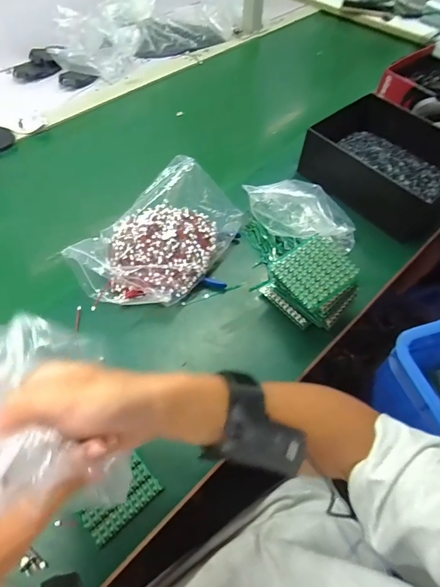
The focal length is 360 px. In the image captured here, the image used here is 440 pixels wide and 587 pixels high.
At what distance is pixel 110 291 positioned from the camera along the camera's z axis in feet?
1.634

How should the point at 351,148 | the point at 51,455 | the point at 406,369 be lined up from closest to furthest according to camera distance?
the point at 51,455
the point at 406,369
the point at 351,148

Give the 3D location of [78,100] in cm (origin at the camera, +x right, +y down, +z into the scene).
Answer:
(-31.9, -43.4, 81.9)

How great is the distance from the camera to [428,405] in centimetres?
48.9

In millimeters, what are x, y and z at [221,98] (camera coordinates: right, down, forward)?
(3, -489, 911)

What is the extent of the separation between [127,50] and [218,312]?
0.765 metres

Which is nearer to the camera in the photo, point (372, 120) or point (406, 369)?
point (406, 369)

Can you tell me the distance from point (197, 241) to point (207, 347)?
146 millimetres

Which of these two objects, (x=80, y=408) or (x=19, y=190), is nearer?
(x=80, y=408)

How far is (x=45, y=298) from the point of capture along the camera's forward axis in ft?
2.333

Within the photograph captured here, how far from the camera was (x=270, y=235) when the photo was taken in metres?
0.566

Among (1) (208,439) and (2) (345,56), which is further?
(2) (345,56)

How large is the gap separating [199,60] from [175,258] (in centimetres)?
68.5

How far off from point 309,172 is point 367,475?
0.507 metres

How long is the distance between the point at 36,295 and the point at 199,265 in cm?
39.1

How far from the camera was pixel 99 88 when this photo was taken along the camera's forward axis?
33.77 inches

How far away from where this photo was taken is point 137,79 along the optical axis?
0.880 meters

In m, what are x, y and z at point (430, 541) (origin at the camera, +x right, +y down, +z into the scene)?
(0.144, 0.170, 0.249)

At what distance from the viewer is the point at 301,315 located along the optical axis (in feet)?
1.595

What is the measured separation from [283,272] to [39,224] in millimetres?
475

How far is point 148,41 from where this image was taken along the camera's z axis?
0.930 meters

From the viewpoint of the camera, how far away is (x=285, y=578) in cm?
40.8

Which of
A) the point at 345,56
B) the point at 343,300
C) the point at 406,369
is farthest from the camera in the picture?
the point at 345,56
